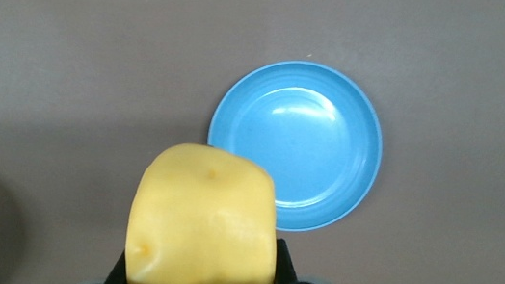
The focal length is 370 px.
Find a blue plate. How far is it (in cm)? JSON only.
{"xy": [299, 118], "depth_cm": 44.2}
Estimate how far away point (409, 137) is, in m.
0.44
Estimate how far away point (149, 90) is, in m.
0.46
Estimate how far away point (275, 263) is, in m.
0.13
